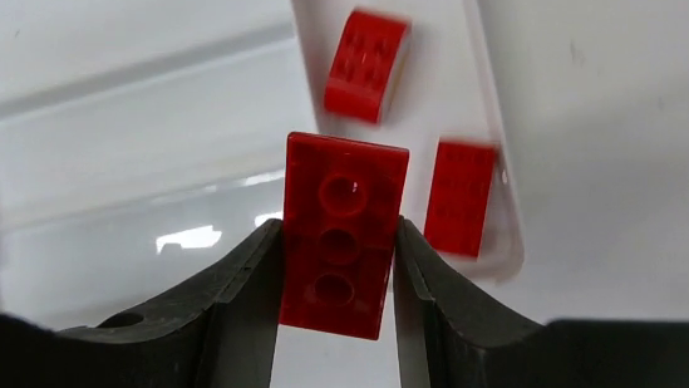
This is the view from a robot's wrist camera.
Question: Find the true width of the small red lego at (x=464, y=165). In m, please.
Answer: 0.030 m.

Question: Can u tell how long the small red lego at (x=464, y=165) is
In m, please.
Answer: 0.060 m.

